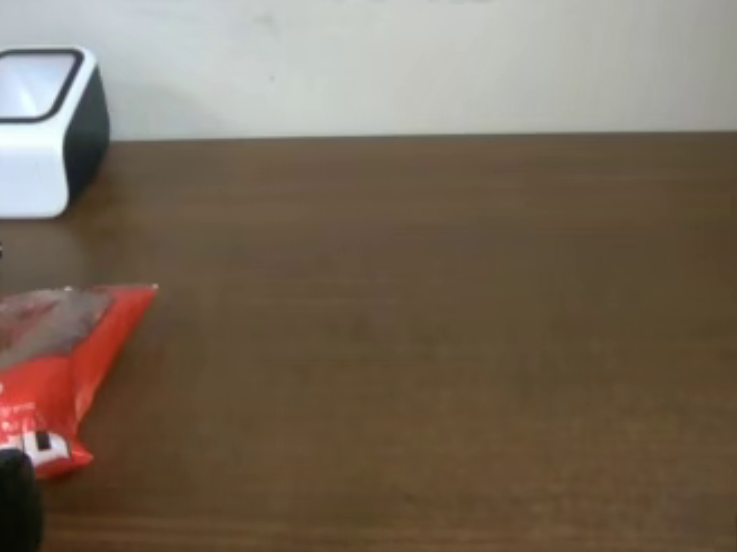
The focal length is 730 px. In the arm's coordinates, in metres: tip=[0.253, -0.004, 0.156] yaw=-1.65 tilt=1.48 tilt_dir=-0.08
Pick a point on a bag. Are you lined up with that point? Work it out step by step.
Bag: pixel (23, 349)
Where the gripper would land if lowered vertically: below the image
Error right in the image ≈ -0.173 m
Error up in the image ≈ 0.197 m
Image right, in the arm's axes = (cos(yaw), sin(yaw)) = (cos(-1.65), sin(-1.65)) = (-0.079, -0.997)
Image up, in the arm's axes = (-sin(yaw), cos(yaw)) = (0.997, -0.079)
Move = error right × image right + error up × image up = -0.173 × (-0.079, -0.997) + 0.197 × (0.997, -0.079) = (0.210, 0.157) m
Goal = tip + move = (0.253, -0.004) + (0.210, 0.157) = (0.463, 0.153) m
Distance to move = √(0.210² + 0.157²) = 0.262 m
Lined up (within 0.02 m)? 0.262 ≥ 0.02, so no
